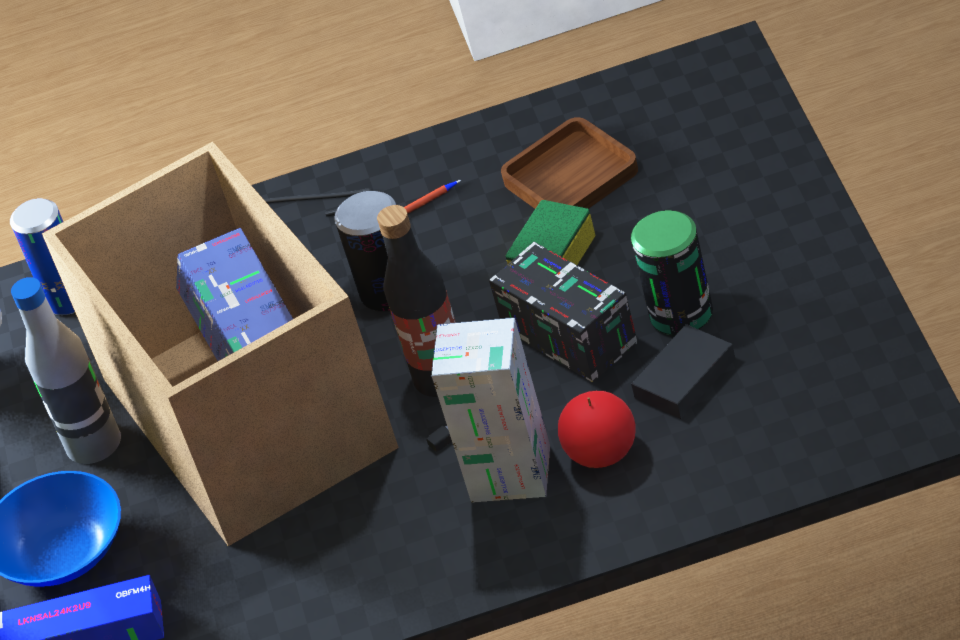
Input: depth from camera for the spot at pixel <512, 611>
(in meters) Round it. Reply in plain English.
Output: The camera depth at the spot at pixel <512, 611> is 2.9 meters.
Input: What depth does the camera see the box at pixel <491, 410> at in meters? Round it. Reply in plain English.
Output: The depth of the box at pixel <491, 410> is 2.9 meters.
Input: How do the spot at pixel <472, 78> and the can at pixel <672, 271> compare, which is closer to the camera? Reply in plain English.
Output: When the spot at pixel <472, 78> and the can at pixel <672, 271> are compared by distance to the camera, the closer is the can at pixel <672, 271>.
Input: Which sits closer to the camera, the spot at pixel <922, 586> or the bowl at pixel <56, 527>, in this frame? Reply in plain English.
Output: Between the spot at pixel <922, 586> and the bowl at pixel <56, 527>, the one that comes first in depth is the bowl at pixel <56, 527>.
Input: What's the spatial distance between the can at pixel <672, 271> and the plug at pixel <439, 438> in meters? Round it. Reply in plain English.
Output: The distance of the can at pixel <672, 271> from the plug at pixel <439, 438> is about 0.3 meters.
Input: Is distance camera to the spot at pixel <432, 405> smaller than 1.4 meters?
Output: No.
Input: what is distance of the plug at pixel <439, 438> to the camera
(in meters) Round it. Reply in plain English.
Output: The plug at pixel <439, 438> appears at a camera distance of 3.0 meters.
